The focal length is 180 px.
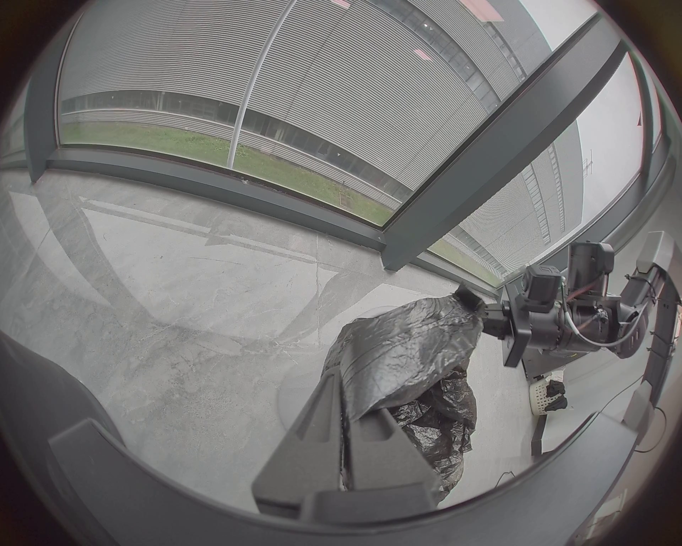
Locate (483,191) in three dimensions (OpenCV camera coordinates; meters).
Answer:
(0.329, -0.191, 0.336)

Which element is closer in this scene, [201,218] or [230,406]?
[230,406]

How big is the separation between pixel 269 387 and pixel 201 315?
0.616ft

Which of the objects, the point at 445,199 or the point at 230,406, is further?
the point at 445,199

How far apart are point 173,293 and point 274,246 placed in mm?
265

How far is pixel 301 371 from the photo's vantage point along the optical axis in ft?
1.129

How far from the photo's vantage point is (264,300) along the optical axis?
382 mm

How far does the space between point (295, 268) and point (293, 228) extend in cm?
13.8

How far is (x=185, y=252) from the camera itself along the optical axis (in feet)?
1.076

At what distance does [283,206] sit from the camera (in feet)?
1.603

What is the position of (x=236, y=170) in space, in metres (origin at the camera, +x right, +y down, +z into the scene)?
(-0.296, -0.291, 0.431)

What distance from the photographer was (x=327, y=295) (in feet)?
1.582

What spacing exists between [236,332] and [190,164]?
0.475m

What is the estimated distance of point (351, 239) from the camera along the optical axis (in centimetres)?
60.9

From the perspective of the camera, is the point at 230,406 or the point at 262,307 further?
the point at 262,307

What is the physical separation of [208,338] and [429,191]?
2.075 feet

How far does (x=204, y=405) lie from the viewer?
22.4 cm

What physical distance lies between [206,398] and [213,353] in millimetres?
81

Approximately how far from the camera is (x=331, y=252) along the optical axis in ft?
1.854

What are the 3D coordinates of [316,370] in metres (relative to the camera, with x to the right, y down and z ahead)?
(-0.053, 0.204, 0.362)

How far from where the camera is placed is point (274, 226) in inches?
19.60
